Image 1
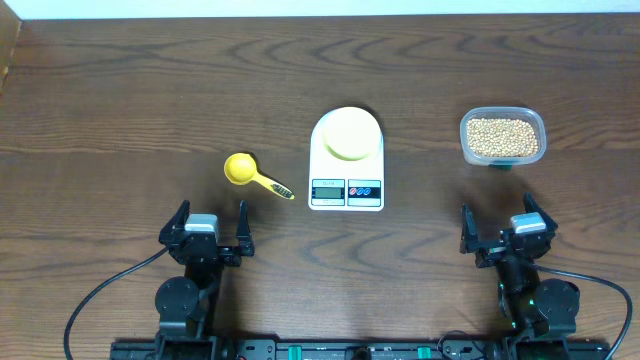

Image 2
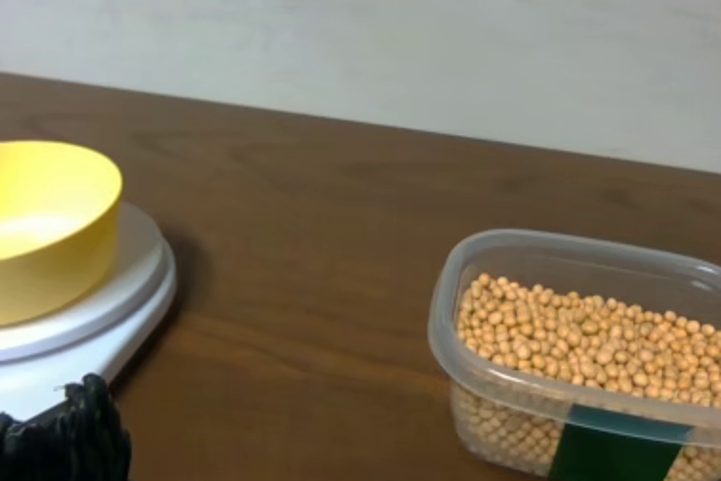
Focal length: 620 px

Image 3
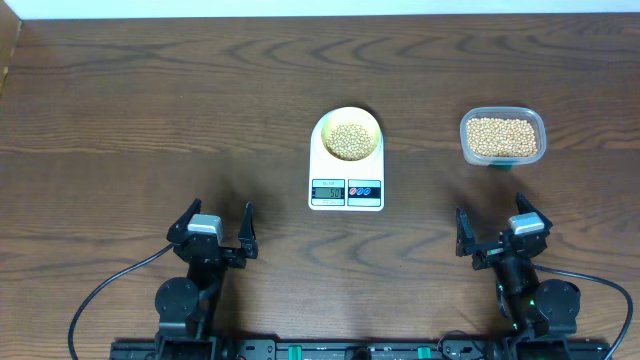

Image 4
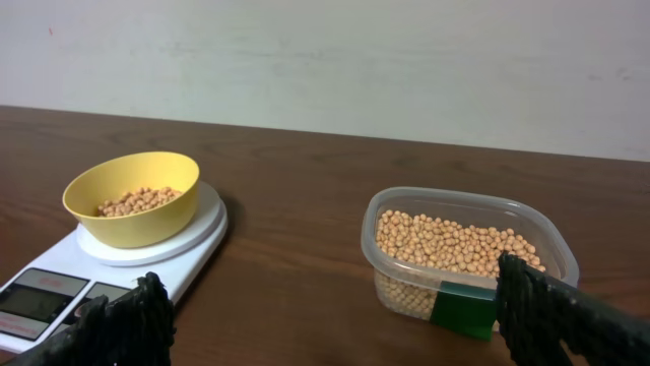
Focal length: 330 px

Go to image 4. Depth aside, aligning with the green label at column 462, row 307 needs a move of 106 mm right and 118 mm down.
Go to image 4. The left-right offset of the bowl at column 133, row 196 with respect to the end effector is 203 mm left.
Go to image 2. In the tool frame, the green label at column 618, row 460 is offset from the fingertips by 82 mm right, 127 mm down and 124 mm forward.
